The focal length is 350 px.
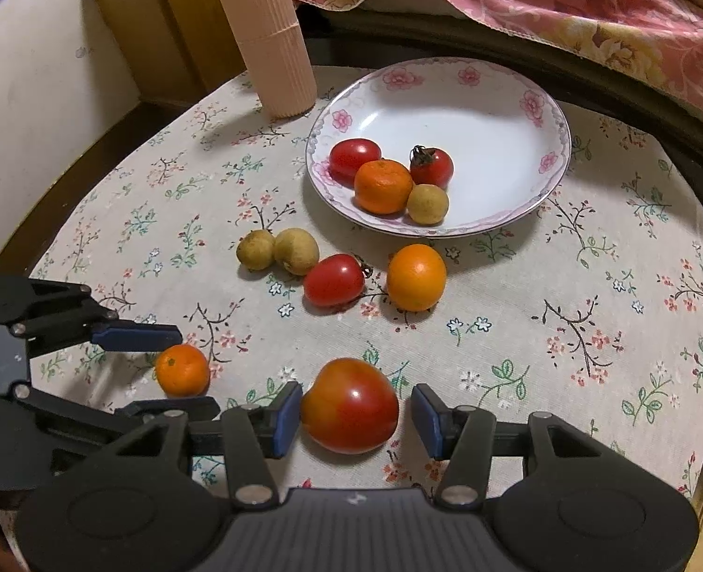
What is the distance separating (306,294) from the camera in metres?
0.195

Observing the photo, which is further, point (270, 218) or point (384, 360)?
point (270, 218)

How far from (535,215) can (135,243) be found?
319 mm

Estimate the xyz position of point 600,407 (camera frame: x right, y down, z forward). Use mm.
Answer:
(128, 60, 138)

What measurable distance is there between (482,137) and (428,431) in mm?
217

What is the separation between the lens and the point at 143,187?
30.6 centimetres

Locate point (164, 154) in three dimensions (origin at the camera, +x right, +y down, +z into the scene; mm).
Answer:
(-208, -150, 332)

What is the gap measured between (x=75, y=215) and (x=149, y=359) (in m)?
0.261

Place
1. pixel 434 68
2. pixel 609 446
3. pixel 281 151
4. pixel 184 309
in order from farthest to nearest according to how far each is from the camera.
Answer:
pixel 281 151 > pixel 434 68 > pixel 184 309 > pixel 609 446

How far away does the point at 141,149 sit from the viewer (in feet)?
1.153

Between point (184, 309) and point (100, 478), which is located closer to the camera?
point (100, 478)

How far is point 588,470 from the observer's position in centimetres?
5.2

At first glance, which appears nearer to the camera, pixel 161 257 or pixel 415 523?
pixel 415 523

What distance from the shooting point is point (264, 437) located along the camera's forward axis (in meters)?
0.092

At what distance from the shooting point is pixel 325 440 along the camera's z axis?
123 mm

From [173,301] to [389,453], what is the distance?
0.175 m

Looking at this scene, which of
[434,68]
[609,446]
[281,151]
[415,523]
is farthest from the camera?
[281,151]

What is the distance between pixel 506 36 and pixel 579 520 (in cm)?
31.6

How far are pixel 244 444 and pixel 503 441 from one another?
2.71 inches

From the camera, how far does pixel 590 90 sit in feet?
0.634

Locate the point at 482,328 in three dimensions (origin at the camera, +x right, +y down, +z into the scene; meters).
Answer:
(0.070, 0.022, 0.177)

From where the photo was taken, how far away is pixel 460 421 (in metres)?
0.095

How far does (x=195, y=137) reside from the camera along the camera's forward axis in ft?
1.105
